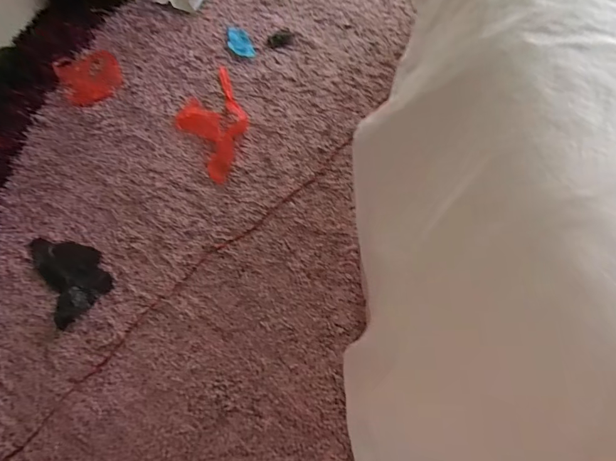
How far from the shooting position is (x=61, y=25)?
3.927 ft

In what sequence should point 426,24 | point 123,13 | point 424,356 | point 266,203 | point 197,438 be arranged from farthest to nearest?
point 123,13
point 266,203
point 197,438
point 426,24
point 424,356

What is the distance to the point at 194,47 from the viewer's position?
3.851 ft

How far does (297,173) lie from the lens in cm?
101.4

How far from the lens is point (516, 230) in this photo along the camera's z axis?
1.362ft

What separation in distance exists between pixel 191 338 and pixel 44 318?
1.140 feet

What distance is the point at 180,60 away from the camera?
1153mm

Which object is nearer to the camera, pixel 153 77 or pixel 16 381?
pixel 16 381

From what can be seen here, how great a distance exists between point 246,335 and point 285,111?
0.639m

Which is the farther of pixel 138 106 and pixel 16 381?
pixel 138 106

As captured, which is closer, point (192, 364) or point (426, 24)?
point (426, 24)

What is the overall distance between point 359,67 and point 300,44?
0.677 feet

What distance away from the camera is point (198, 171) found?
1.015 m

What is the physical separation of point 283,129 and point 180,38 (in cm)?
48.2

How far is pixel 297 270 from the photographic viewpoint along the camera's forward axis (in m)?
0.915

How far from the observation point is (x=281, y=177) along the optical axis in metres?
1.011

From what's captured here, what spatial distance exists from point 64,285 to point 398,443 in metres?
0.809

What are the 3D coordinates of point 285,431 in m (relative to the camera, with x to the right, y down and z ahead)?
(-0.049, 0.428, 0.786)

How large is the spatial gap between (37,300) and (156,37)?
0.857 m

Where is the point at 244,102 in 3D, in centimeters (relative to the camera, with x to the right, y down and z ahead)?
(-18.8, -37.9, 109.7)

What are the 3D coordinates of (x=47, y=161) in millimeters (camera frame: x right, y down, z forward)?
(-726, -193, 1033)

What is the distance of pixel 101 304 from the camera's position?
0.878 m

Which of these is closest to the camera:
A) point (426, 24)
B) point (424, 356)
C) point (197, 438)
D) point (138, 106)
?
point (424, 356)
